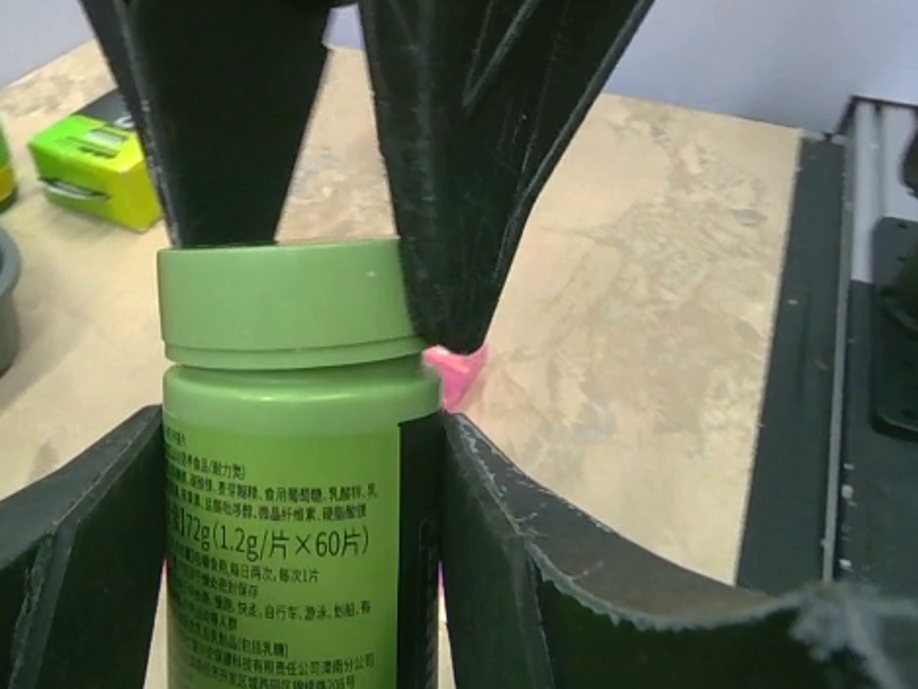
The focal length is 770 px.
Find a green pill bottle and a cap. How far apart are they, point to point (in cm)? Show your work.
Green pill bottle: pixel (302, 396), depth: about 11.2 cm
Cap: pixel (316, 304), depth: about 11.3 cm
Difference in the image plane: about 1.4 cm
Depth difference = 11.3 - 11.2 = 0.1 cm
Straight-line distance = sqrt(difference in the image plane^2 + depth difference^2) = sqrt(1.4^2 + 0.1^2) = 1.4 cm
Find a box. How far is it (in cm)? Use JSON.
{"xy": [89, 157], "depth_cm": 53.6}
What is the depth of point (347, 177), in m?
0.599
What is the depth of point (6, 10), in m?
0.732
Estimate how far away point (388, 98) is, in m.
0.107
